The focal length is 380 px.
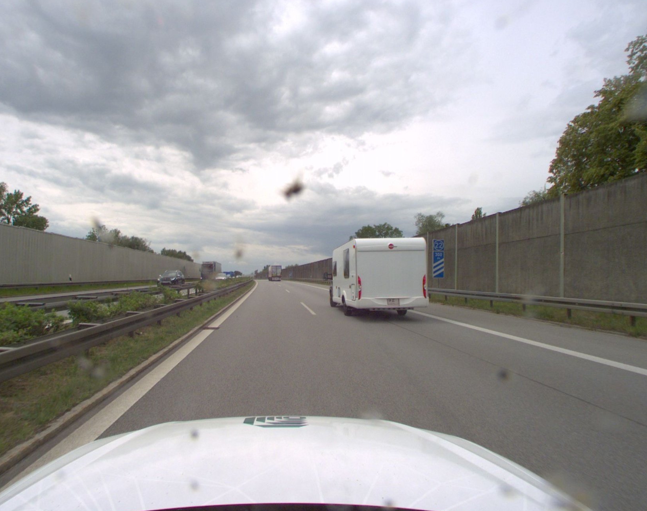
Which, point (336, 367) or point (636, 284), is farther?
point (636, 284)

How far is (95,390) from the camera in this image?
4340 millimetres

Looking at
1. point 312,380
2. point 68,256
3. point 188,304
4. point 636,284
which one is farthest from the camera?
point 68,256

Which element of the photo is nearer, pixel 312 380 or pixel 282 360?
pixel 312 380

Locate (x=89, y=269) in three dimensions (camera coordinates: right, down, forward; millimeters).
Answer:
(-22566, 1300, 33678)

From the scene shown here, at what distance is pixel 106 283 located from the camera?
3340 cm

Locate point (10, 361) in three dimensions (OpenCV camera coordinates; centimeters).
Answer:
(-324, 108, 347)

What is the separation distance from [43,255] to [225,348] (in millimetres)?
27027

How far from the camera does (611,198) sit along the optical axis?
13460 millimetres

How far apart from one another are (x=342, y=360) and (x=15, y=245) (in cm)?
2700

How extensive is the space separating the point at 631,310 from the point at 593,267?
13.6ft

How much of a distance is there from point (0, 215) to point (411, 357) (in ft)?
247

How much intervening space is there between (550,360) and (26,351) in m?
7.58

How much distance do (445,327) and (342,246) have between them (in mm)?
4805

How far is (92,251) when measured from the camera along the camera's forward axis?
1352 inches

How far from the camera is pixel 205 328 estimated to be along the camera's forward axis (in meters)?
10.4

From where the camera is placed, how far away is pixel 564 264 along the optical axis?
15.2 m

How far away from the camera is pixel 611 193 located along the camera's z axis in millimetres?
13448

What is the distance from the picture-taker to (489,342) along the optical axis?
8652 mm

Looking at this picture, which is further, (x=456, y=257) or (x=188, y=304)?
(x=456, y=257)

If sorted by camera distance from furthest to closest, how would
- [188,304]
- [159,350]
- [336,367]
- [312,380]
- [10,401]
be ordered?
[188,304] > [159,350] > [336,367] > [312,380] > [10,401]

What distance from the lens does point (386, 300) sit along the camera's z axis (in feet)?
36.5

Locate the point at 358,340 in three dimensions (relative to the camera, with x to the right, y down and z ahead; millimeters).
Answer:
(696, 1884, 8647)
